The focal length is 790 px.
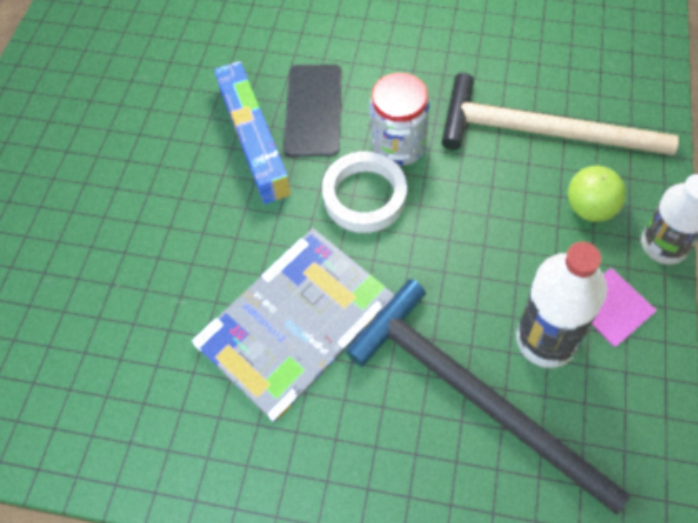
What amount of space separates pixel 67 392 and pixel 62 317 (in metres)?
0.09

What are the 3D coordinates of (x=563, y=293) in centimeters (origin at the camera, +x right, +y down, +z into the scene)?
(20.1, 3.0, 73.5)

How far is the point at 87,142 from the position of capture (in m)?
1.04

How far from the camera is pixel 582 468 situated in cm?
79.8

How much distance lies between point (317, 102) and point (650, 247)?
0.46 m

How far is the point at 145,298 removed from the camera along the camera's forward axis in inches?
36.70

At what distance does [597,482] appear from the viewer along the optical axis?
0.79m

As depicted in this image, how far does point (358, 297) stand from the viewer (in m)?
0.91

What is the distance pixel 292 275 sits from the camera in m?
0.92

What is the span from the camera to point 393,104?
91.1 centimetres

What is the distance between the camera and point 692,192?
81.3cm

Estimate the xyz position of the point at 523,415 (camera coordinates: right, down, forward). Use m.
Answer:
(0.181, 0.157, 0.826)

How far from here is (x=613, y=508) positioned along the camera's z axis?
2.579ft

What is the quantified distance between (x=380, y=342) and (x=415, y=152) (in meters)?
0.25

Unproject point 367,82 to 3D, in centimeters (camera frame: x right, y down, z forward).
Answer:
(2.5, -24.5, 106.0)
